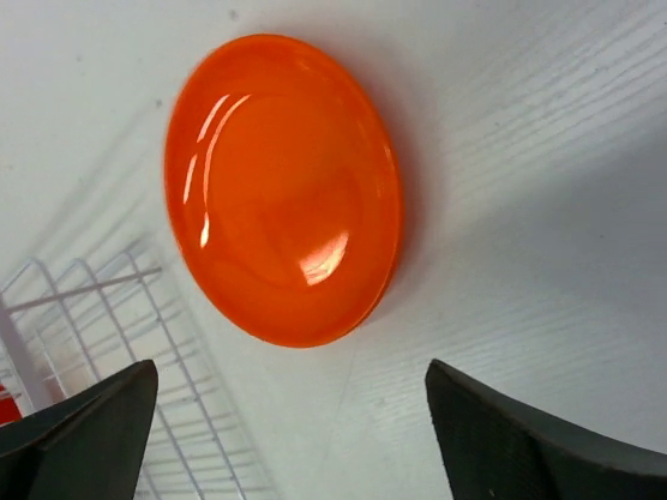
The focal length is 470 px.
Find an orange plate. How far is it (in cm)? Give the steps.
Pixel: (284, 194)
Edge pixels: (247, 36), (318, 344)
Span in the image = sqrt((318 - 247)**2 + (344 - 36)**2) = 316 px
Physical span ~ 14.5 cm
Distance from the camera = focal length * physical span / span in the image = 470 * 14.5 / 316 = 21.6 cm
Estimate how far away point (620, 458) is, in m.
0.070
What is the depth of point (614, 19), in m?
0.146
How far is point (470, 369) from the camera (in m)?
0.212
